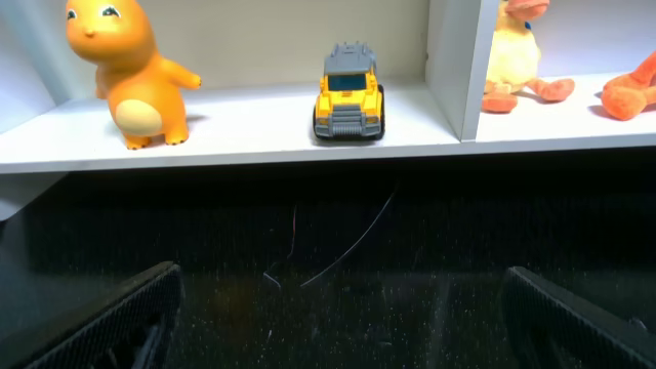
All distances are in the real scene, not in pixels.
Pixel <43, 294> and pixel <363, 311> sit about 296 mm from each other.
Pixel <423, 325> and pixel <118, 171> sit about 473 mm from each other.
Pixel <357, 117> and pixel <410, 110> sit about 101 mm from each other.
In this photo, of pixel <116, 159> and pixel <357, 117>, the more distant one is pixel <116, 159>.
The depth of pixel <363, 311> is 263 mm.
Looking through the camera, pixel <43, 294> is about 308 mm away.
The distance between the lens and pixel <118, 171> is 497 mm.
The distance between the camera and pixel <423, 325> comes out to 248 mm.
